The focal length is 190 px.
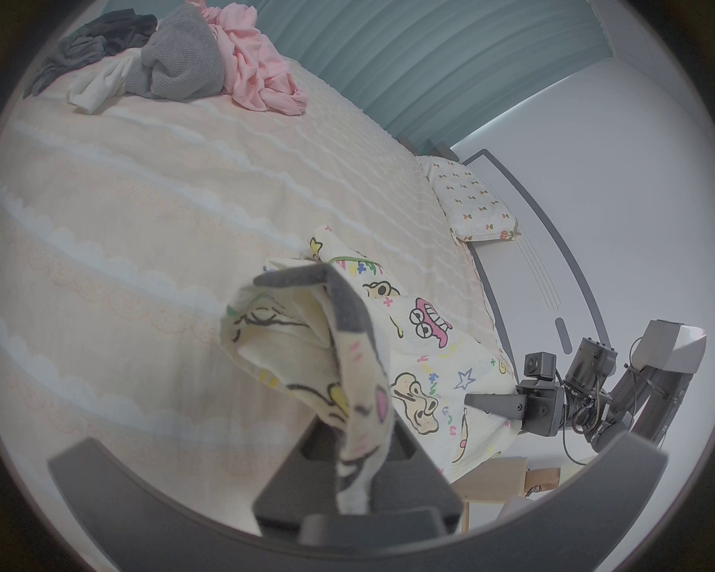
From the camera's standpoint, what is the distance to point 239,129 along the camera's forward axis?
0.580 ft

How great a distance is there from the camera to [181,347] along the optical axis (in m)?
0.086

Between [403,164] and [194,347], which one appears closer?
[194,347]

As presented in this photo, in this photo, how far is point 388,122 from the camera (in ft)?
3.820

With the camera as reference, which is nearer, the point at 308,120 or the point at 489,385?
the point at 489,385

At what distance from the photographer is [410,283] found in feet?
0.978

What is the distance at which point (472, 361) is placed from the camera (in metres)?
0.161

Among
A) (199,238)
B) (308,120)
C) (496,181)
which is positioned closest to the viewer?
(199,238)

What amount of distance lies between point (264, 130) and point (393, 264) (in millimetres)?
273

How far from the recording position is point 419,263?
1.165ft

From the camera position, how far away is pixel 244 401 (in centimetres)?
9.8

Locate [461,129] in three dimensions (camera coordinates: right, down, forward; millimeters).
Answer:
(855, -1273, 1171)

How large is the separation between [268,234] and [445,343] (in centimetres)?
18.3

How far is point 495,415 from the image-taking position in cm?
15.1

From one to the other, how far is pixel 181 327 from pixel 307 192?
0.193 m

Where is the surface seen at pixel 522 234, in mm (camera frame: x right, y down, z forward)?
(830, -261, 761)

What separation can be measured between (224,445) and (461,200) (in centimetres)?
108.0

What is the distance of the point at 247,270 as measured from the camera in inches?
5.37

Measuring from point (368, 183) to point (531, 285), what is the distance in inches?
33.80

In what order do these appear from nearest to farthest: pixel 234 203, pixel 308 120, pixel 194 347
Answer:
pixel 194 347 → pixel 234 203 → pixel 308 120

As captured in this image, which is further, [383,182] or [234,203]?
[383,182]

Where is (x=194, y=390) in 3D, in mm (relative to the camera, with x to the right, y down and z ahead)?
(-92, 59, 81)

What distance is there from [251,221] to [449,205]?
908 millimetres
